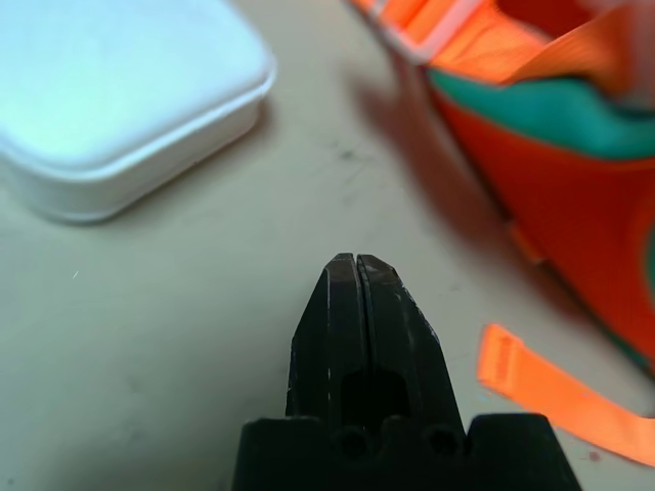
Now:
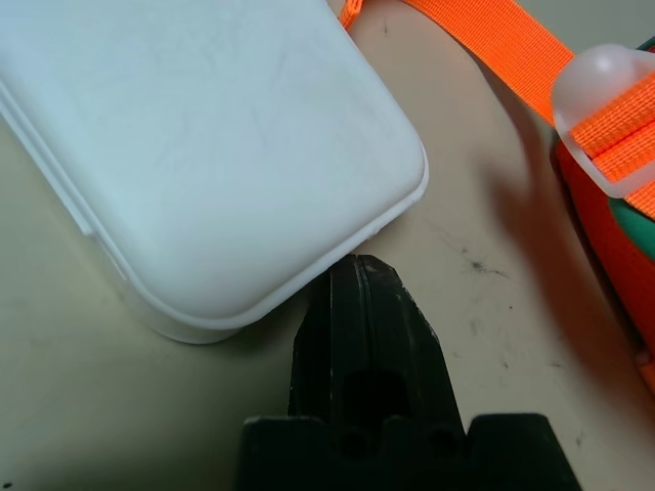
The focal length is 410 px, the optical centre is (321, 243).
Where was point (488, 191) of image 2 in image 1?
[354, 95]
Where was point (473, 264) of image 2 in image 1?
[344, 154]
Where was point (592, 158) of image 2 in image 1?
[402, 30]
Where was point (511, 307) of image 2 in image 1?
[383, 187]
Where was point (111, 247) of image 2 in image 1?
out of view
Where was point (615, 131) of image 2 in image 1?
[417, 1]
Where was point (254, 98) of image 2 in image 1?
out of view
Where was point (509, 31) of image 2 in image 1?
out of view
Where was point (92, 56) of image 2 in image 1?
out of view
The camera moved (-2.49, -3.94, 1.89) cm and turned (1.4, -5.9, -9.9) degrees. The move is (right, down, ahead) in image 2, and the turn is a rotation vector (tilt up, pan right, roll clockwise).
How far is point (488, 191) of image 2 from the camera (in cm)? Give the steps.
In image 1: (354, 95)
Lens distortion: small
Corrected for the turn = (354, 95) rotated by (-1.4, 5.9, 9.9) degrees = (421, 115)
Shift in y = 115 - 191 = -76 px
Pixels from centre = 115 - 243 = -128 px
Depth = (focal length * move down - pixels from centre * move ahead) / shift = (410 * (-3.94) - (-128) * 1.89) / (-76) = (-1615.4 - (-241.92)) / (-76) = -1373.48 / (-76) = 18.1 cm
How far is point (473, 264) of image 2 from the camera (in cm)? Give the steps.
In image 1: (344, 154)
Lens distortion: small
Corrected for the turn = (344, 154) rotated by (-1.4, 5.9, 9.9) degrees = (401, 172)
Shift in y = 172 - 264 = -92 px
Pixels from centre = 172 - 243 = -71 px
Depth = (focal length * move down - pixels from centre * move ahead) / shift = (410 * (-3.94) - (-71) * 1.89) / (-92) = (-1615.4 - (-134.19)) / (-92) = -1481.21 / (-92) = 16.1 cm
